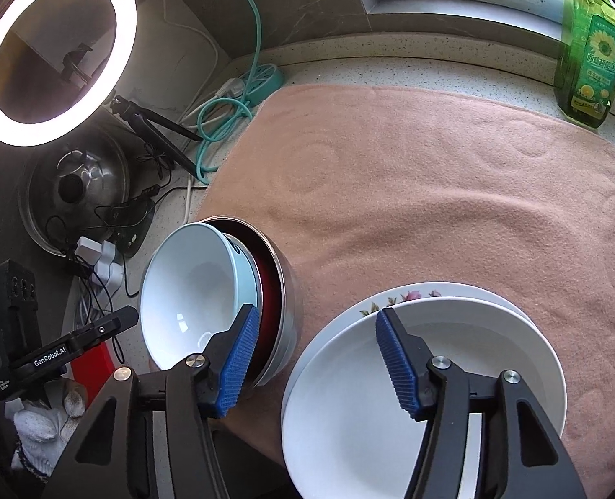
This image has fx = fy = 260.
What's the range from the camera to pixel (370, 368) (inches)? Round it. 6
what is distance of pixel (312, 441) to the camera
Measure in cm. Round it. 14
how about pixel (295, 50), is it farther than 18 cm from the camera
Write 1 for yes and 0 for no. 1
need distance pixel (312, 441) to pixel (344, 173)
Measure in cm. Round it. 23
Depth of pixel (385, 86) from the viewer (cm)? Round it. 27
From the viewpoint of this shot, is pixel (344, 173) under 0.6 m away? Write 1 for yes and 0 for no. 1
